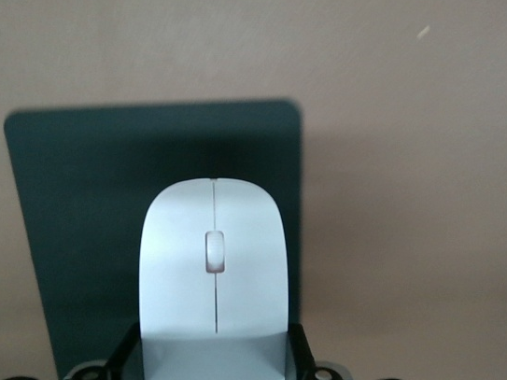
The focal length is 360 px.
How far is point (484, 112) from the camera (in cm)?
21.1
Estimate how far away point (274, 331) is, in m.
0.142
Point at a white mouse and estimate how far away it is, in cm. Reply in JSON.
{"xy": [214, 270], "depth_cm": 14.2}
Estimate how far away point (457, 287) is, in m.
0.243
